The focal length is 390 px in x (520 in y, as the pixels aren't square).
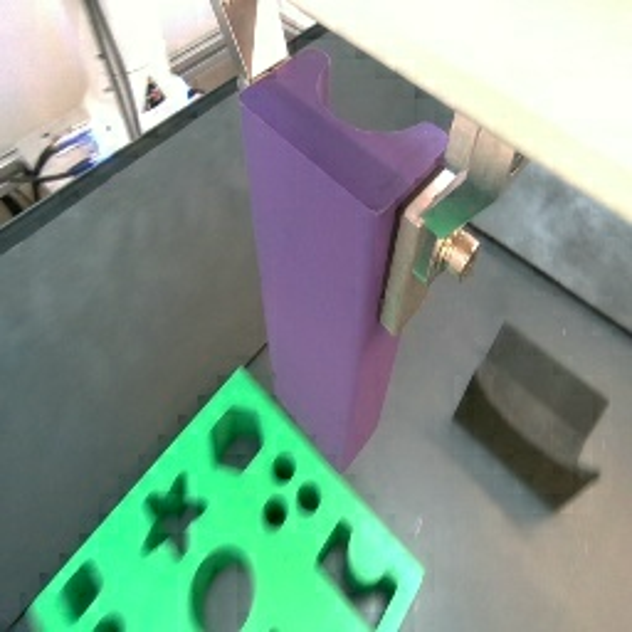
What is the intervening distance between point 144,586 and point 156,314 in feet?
0.634

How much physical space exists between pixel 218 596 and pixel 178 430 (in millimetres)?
135

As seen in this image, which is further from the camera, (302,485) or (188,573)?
(302,485)

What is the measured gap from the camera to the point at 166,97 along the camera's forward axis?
551 mm

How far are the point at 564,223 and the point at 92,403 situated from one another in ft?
1.944

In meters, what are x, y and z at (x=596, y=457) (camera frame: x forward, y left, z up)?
(0.415, -0.312, -0.113)

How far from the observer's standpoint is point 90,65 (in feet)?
1.675

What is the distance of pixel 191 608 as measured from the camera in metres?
0.315

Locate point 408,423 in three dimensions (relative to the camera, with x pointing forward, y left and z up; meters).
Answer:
(0.436, -0.113, -0.089)

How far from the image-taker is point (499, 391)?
44.5 centimetres

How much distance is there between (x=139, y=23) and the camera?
50.0cm

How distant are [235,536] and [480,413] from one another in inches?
10.19

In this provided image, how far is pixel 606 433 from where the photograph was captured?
0.428m

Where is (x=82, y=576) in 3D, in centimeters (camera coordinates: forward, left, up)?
(33.0, 19.5, -16.7)

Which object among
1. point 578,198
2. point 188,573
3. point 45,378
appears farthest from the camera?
point 578,198

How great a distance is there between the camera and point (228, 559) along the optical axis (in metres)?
0.354

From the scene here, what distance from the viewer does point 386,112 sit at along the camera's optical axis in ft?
1.893

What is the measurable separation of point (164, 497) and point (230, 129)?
0.306 metres

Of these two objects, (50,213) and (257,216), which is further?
(50,213)

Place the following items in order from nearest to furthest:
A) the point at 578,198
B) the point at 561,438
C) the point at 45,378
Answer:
the point at 45,378
the point at 561,438
the point at 578,198

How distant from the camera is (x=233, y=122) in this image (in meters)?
0.449

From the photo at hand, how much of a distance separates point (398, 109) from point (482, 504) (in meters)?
0.433
